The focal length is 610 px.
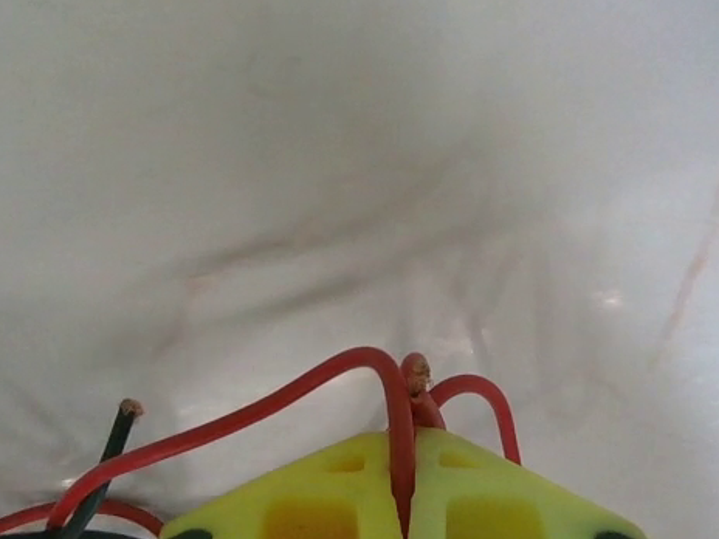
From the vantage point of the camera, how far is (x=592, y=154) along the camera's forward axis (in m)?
0.117

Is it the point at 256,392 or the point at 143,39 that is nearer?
the point at 143,39

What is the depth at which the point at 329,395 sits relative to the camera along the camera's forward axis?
13.8 centimetres

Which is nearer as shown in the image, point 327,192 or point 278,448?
point 327,192

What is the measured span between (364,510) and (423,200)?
6.7 centimetres

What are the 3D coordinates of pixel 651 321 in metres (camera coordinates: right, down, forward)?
(0.064, 0.011, 0.131)

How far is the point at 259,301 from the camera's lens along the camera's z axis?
13.0cm

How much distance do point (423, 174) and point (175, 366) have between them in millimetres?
68

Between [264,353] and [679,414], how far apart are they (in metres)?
0.097

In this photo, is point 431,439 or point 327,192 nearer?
point 431,439

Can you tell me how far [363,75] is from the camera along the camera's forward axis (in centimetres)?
11.2

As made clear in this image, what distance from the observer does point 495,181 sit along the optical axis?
0.392 ft

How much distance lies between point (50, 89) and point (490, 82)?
0.082 m

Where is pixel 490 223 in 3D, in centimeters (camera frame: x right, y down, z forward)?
(2.7, -0.9, 12.3)

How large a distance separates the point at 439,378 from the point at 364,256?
0.110ft

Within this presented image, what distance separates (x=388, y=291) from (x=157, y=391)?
0.056 metres

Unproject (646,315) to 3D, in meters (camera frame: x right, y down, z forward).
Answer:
(0.063, 0.010, 0.130)

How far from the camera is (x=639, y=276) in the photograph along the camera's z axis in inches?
4.98

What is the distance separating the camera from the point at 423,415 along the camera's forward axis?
0.098 metres

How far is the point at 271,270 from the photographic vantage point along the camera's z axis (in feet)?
0.418

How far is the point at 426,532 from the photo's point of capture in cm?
6.5

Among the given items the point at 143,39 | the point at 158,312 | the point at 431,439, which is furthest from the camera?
the point at 158,312

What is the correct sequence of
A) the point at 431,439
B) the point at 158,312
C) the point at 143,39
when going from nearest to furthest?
the point at 431,439
the point at 143,39
the point at 158,312
